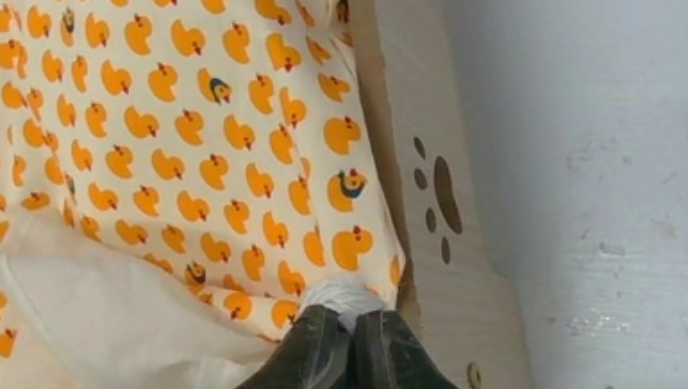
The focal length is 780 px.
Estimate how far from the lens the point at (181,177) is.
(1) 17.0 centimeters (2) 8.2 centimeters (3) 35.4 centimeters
3
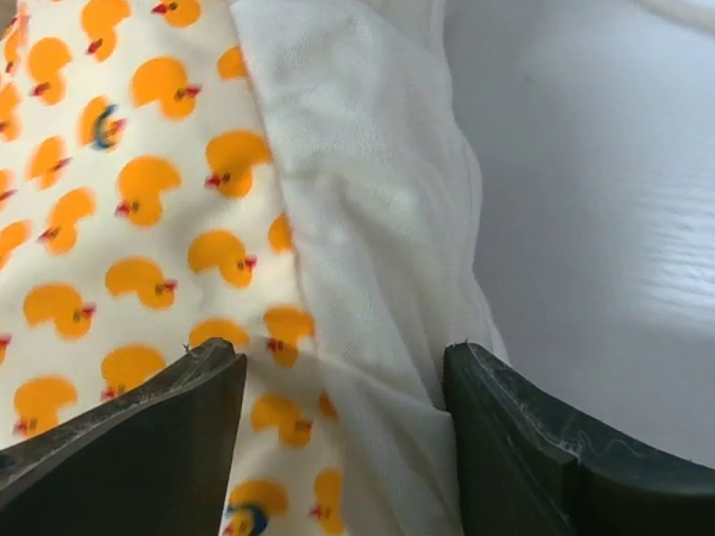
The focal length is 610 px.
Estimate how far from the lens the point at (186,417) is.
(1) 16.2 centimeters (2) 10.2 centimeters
2
